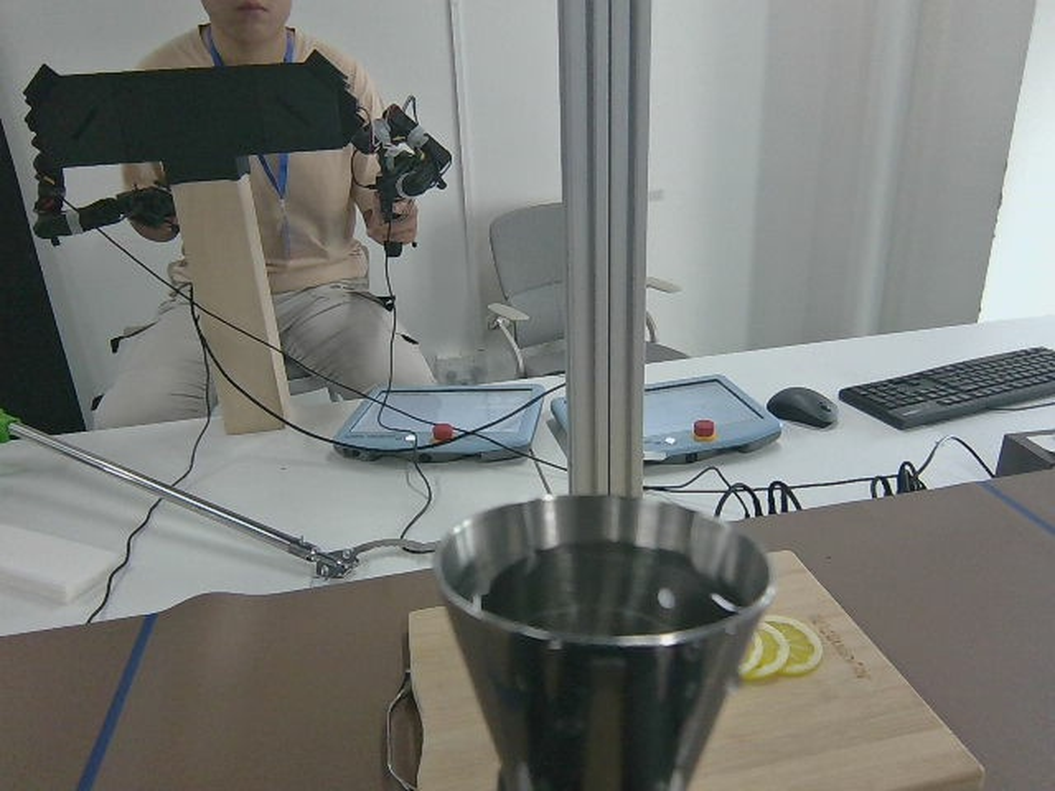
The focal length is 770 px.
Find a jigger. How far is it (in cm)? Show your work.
Location: (562, 668)
Edges: (459, 643), (747, 643)
Size in pixels = 747 - 459 = 288 px
Actual size: about 8.8 cm
Depth = focal length * actual size / size in pixels = 770 * 8.8 / 288 = 23.5 cm
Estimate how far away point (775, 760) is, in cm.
46.4
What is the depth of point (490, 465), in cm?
109.6
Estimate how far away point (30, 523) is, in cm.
100.6
